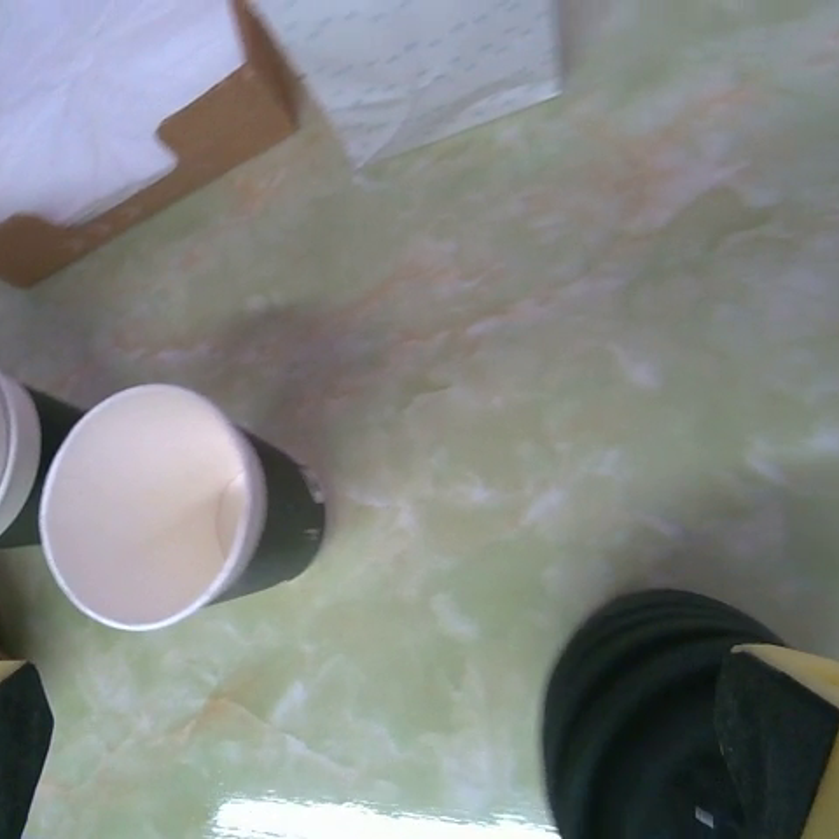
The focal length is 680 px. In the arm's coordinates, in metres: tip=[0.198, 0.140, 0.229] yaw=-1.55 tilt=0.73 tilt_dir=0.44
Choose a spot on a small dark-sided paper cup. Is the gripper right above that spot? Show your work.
Small dark-sided paper cup: at (145, 507)
Where the gripper would land: (557, 607)
Offset right in the picture: about -0.166 m
Offset up in the picture: about 0.046 m
Picture right, in the arm's axes = (cos(yaw), sin(yaw)) = (cos(-1.55), sin(-1.55)) = (0.021, -1.000)
Picture up, in the arm's axes = (-sin(yaw), cos(yaw)) = (1.000, 0.021)
Move = offset right * picture right + offset up * picture up = -0.166 * (0.021, -1.000) + 0.046 * (1.000, 0.021) = (0.043, 0.167) m
Goal = tip + move = (0.198, 0.140) + (0.043, 0.167) = (0.241, 0.307) m
Distance to move = sqrt(0.043^2 + 0.167^2) = 0.172 m
Lined up (within 0.02 m)? 0.172 >= 0.02, so no
